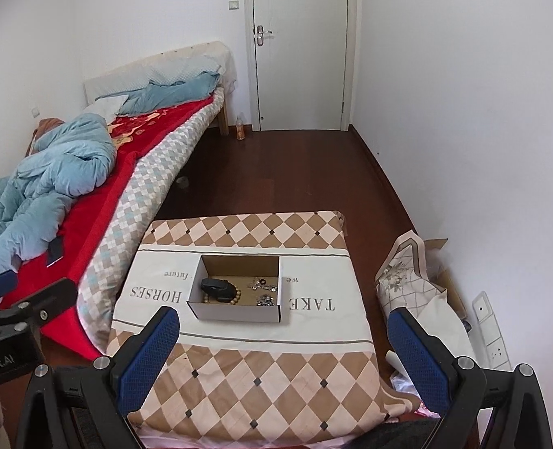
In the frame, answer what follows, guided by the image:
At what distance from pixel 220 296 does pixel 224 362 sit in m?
0.14

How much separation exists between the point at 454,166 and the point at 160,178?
3.891ft

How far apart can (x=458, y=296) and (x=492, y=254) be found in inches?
9.24

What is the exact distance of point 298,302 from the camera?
1.670 feet

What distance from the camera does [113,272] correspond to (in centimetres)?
59.9

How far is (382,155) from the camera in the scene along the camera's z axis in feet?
5.22

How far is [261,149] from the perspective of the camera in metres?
2.04

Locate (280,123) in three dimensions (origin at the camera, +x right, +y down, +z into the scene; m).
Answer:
(0.035, -0.974, 2.291)

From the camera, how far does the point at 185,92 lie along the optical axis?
65.55 inches

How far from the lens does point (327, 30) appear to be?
5.353ft

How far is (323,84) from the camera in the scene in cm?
199.5

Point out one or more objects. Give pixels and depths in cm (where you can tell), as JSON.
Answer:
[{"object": "cardboard box", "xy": [452, 293], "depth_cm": 75.4}, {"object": "closed door", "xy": [301, 42], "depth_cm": 172.4}, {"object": "cloth-covered table", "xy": [244, 367], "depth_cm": 40.9}, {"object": "wooden bead bracelet", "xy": [237, 296]}]

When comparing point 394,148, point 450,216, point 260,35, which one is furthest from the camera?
point 260,35

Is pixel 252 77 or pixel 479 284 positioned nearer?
pixel 479 284

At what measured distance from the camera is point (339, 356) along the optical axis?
0.42 metres

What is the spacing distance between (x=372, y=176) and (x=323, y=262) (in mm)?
1323

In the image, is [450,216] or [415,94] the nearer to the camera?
[450,216]

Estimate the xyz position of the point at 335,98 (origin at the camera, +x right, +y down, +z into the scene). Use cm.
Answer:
(53.5, -118.2, 208.3)
